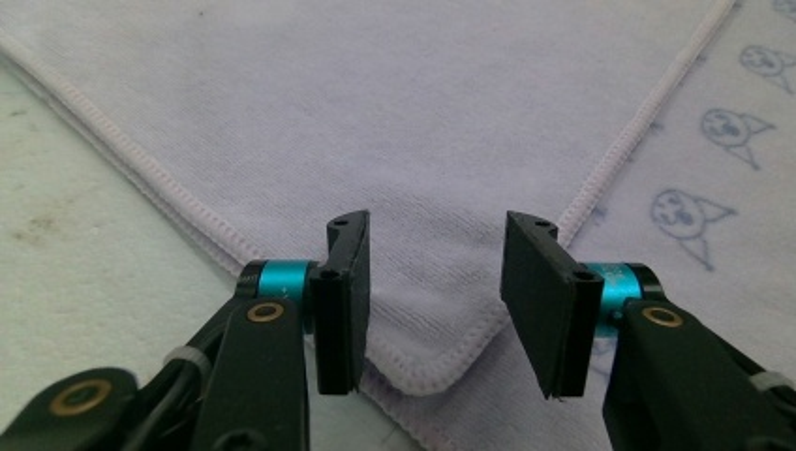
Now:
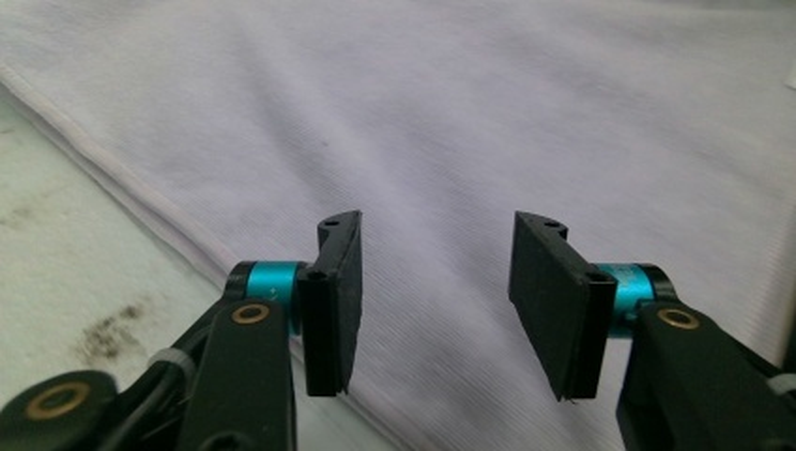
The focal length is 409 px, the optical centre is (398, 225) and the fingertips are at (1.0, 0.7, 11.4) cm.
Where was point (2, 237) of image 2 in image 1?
[20, 256]
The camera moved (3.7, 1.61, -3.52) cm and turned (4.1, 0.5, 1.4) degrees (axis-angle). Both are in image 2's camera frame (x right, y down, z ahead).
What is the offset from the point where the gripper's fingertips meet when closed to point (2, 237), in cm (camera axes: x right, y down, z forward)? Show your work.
In image 1: (20, 256)
Lens distortion: small
Corrected for the turn = (20, 256) rotated by (-4.1, -0.5, -1.4) degrees = (11, 295)
Disparity in y = 295 - 237 = 58 px
Pixels from centre = 295 - 225 = 70 px
Depth = (focal length * move down - pixels from centre * move ahead) / disparity = (409 * 1.61 - 70 * (-3.52)) / 58 = (658.49 - (-246.4)) / 58 = 904.89 / 58 = 15.6 cm
Right of the camera = (x - centre x) * depth / focal length = (2 - 398) * 15.6 / 409 = -15.1 cm
Down from the camera = (y - centre y) * depth / focal length = (237 - 225) * 15.6 / 409 = 0.5 cm
Offset = (right, down, depth) - fingertips = (-15.1, 0.5, 15.6) - (1.0, 0.7, 11.4) = (-16.1, -0.2, 4.2) cm
Between the fingers? no
